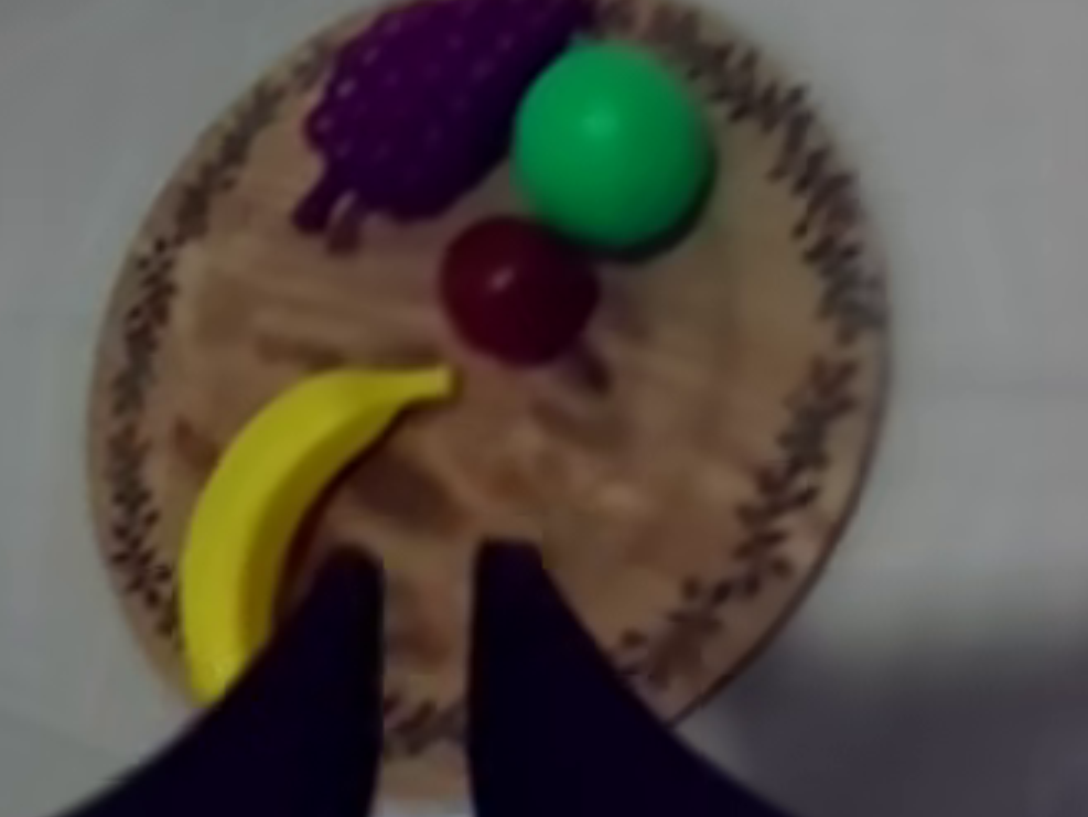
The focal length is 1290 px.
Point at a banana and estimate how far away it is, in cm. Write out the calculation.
Position in the image: (266, 501)
Edge pixels: (178, 635), (379, 368)
Apparent span = √((379 − 178)² + (635 − 368)²) = 334 px
Physical span ≈ 11.3 cm
Depth = focal length × physical span ÷ apparent span = 1290 × 11.3 ÷ 334 = 43.6 cm
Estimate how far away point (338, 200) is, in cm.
46.3
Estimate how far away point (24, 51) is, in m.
0.62
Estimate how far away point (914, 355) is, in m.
0.38
